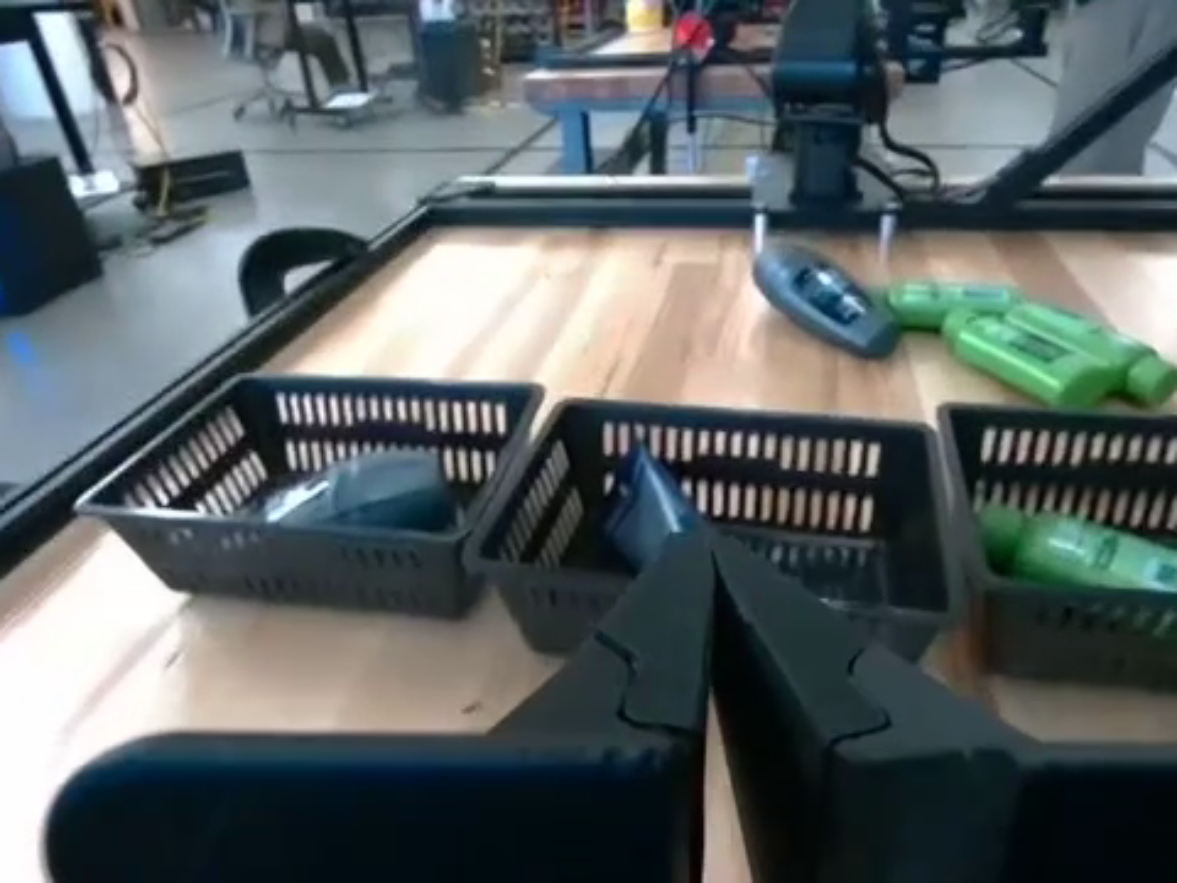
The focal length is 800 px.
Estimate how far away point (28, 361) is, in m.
2.901
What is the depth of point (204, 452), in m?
0.359
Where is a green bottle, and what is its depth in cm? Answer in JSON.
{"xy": [1153, 378], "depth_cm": 41.8}
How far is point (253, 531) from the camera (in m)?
0.293
